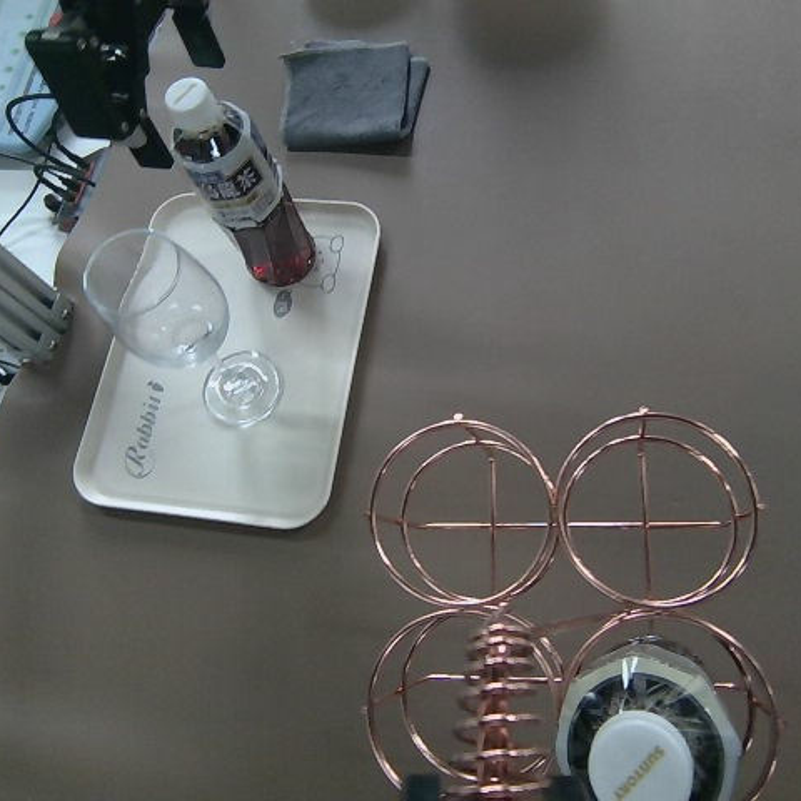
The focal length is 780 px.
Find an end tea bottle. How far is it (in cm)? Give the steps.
Location: (221, 149)
Endpoints: (206, 200), (273, 159)
Span in the image = √((273 - 206)² + (200 - 159)²) = 79 px
Real span ≈ 5.8 cm
Depth = focal length · real span / span in the image = 780 · 5.8 / 79 = 57.3 cm
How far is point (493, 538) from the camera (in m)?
0.590
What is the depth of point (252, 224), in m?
0.605
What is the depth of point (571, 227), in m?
0.683
